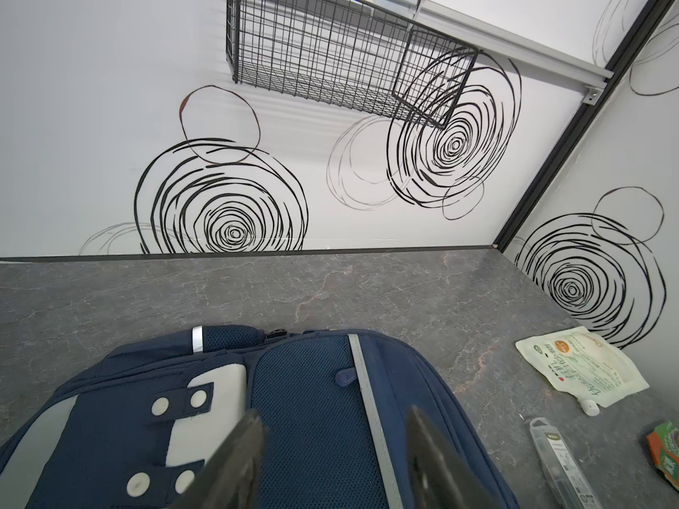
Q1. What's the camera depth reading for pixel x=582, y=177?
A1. roughly 70.3 cm

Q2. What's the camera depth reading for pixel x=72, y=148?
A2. roughly 42.1 cm

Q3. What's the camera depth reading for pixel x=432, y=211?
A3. roughly 72.8 cm

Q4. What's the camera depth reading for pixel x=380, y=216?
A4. roughly 68.0 cm

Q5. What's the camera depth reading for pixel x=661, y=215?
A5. roughly 58.1 cm

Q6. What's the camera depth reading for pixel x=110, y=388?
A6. roughly 27.0 cm

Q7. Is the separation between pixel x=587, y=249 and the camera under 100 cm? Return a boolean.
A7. true

